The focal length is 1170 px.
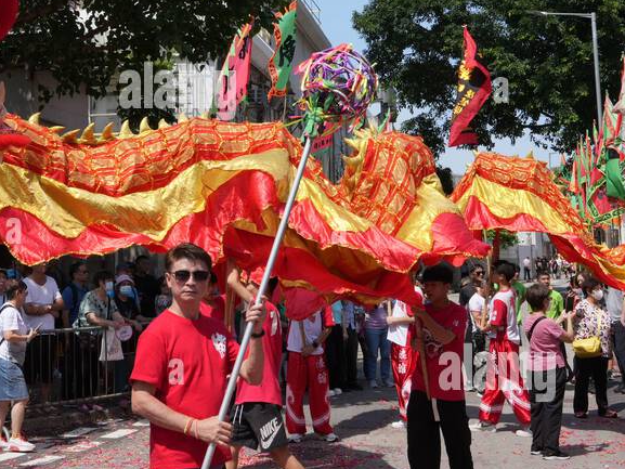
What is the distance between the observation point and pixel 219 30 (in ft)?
54.5

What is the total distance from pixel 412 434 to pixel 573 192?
9901 millimetres

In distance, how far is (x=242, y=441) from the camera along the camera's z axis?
7.82 meters

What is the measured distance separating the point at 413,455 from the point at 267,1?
387 inches

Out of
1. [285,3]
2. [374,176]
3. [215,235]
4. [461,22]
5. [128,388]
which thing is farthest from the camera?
[461,22]

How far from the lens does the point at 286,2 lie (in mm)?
17492

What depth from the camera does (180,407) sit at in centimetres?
492

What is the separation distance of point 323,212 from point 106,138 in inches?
68.7

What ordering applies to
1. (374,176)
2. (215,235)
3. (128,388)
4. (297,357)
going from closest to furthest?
(215,235) → (374,176) → (297,357) → (128,388)

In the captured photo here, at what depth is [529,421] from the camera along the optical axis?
12841mm

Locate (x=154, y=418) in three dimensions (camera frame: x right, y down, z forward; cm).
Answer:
(-64, 74, 477)

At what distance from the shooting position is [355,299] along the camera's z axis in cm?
925

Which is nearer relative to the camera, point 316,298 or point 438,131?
point 316,298

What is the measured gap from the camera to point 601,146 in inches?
663

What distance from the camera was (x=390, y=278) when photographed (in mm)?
9143

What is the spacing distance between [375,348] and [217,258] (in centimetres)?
979

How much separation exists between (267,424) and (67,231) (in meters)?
1.89

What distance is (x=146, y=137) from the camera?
8.68 meters

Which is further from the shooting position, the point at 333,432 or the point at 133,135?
the point at 333,432

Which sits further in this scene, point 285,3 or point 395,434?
point 285,3

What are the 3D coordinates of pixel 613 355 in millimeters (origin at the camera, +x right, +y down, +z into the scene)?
(4395, 1758, 18068)

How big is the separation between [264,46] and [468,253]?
107 feet

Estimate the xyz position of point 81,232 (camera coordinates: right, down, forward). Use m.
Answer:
(-1.57, -0.01, 7.90)
